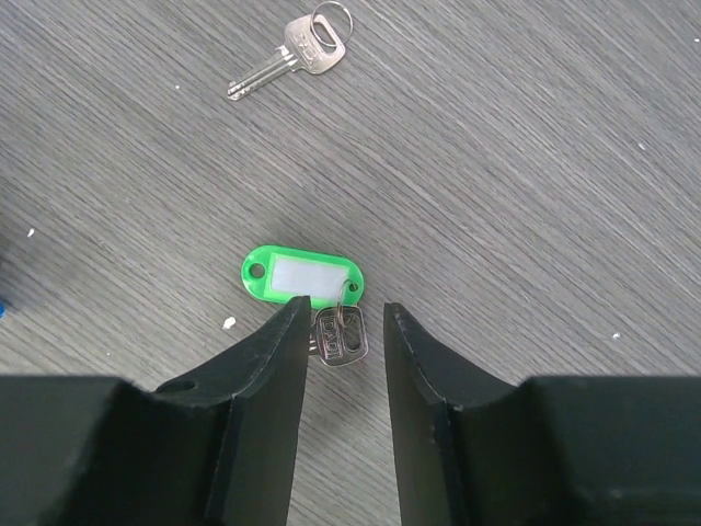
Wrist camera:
Q: How far is the point at (403, 21) from where the picture was taken? Round it.
A: about 19 cm
Q: please estimate depth for the point at (523, 49)
Round it.
A: about 19 cm
Q: In this picture, how far from the camera is the point at (575, 465)? Round it.
A: about 3 cm
